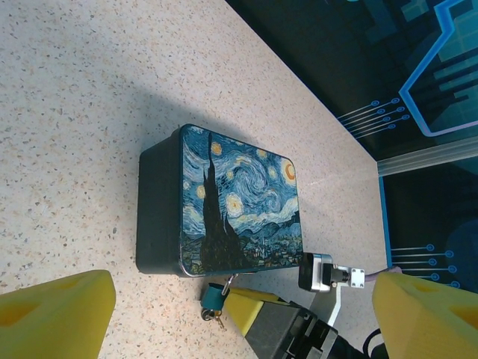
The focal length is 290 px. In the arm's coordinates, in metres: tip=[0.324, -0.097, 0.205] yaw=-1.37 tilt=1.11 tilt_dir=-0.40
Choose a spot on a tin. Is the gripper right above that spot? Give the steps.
Tin: at (239, 202)
Where the gripper would land: (50, 286)
Offset right in the image ~ 0.124 m
Offset up in the image ~ 0.078 m
Image right, in the arm's axes = (cos(yaw), sin(yaw)) = (cos(-1.37), sin(-1.37)) = (0.199, -0.980)
Image up, in the arm's axes = (-sin(yaw), cos(yaw)) = (0.980, 0.199)
Move = offset right * image right + offset up * image up = 0.124 * (0.199, -0.980) + 0.078 * (0.980, 0.199) = (0.101, -0.106) m
Goal = tip + move = (0.324, -0.097) + (0.101, -0.106) = (0.425, -0.203) m
Length of the move = sqrt(0.101**2 + (-0.106)**2) = 0.146 m
Lined up (within 0.02 m)? 0.146 >= 0.02, so no
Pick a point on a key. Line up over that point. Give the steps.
Key: at (208, 314)
Where the gripper would land: (50, 286)
Offset right in the image ~ 0.155 m
Offset up in the image ~ -0.026 m
Image right, in the arm's axes = (cos(yaw), sin(yaw)) = (cos(-1.37), sin(-1.37)) = (0.199, -0.980)
Image up, in the arm's axes = (-sin(yaw), cos(yaw)) = (0.980, 0.199)
Move = offset right * image right + offset up * image up = 0.155 * (0.199, -0.980) + (-0.026) * (0.980, 0.199) = (0.005, -0.157) m
Goal = tip + move = (0.324, -0.097) + (0.005, -0.157) = (0.329, -0.254) m
Length of the move = sqrt(0.005**2 + (-0.157)**2) = 0.157 m
Lined up before moving (within 0.02 m)? 0.157 >= 0.02, so no
